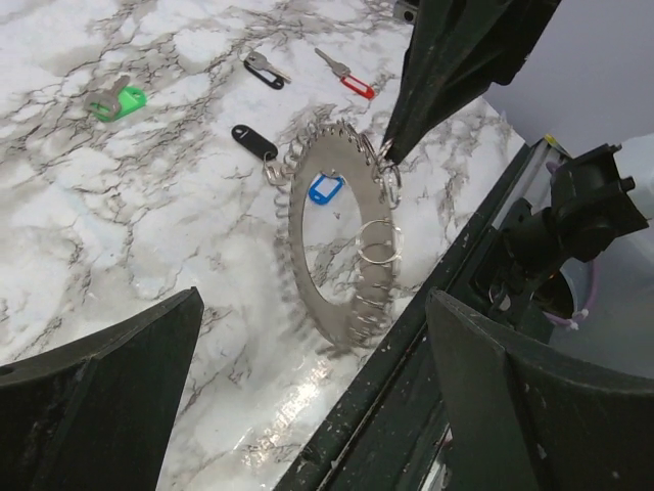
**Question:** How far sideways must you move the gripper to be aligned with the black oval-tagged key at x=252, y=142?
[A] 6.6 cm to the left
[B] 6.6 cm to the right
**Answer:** A

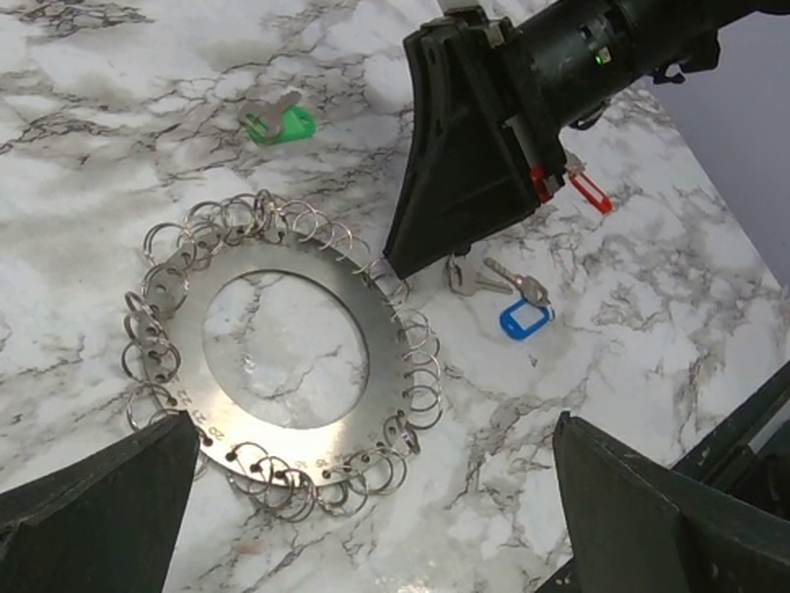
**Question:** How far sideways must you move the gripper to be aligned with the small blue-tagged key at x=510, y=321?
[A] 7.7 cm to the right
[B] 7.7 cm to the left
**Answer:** A

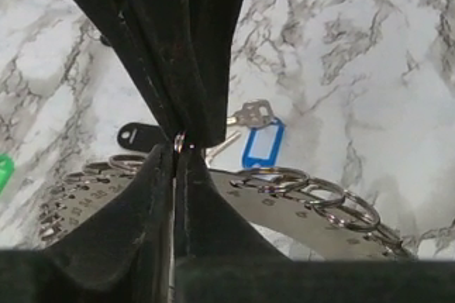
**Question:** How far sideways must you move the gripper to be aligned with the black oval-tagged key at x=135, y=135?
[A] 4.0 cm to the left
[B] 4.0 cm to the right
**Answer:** A

